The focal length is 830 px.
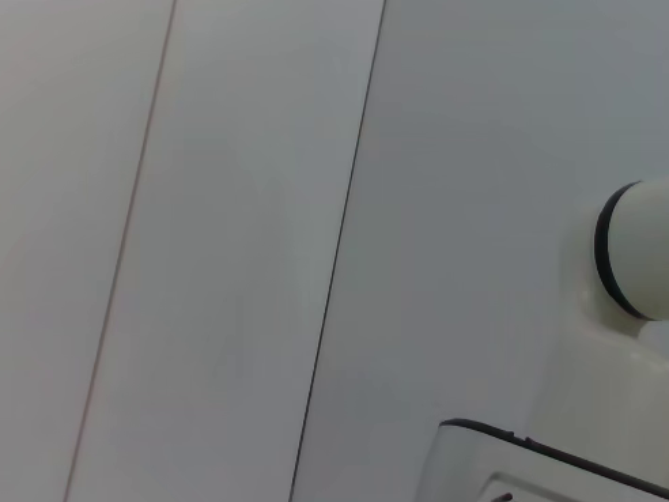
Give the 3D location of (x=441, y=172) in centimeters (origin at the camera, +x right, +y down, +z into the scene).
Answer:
(11.9, -8.8, 93.5)

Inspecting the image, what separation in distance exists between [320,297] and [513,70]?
13.11 inches

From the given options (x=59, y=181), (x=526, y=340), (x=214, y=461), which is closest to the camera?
(x=59, y=181)

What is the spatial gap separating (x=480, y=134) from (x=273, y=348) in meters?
0.338

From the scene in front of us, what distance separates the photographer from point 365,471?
0.878 m

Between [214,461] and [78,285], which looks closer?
[78,285]

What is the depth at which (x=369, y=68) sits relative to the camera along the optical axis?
97.5 centimetres

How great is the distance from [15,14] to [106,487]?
13.06 inches

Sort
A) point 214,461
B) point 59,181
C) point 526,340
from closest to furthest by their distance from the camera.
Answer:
1. point 59,181
2. point 214,461
3. point 526,340

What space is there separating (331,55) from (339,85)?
0.121 feet

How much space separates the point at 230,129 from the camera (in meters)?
0.714

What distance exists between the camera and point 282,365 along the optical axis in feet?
2.763

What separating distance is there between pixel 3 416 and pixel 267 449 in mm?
365

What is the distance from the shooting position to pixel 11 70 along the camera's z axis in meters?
0.489

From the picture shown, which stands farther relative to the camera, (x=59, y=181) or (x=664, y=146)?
(x=664, y=146)

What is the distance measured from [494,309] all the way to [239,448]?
0.307 meters

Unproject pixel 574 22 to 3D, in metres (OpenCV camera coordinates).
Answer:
(0.264, -0.252, 0.938)

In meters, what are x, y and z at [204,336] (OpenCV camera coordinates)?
(-0.111, 0.073, 0.702)

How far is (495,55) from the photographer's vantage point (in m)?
0.952

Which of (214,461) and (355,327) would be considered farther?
(355,327)

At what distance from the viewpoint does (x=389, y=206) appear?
940 millimetres

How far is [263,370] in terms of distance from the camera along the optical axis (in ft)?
2.645

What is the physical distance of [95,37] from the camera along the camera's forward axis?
0.552 m
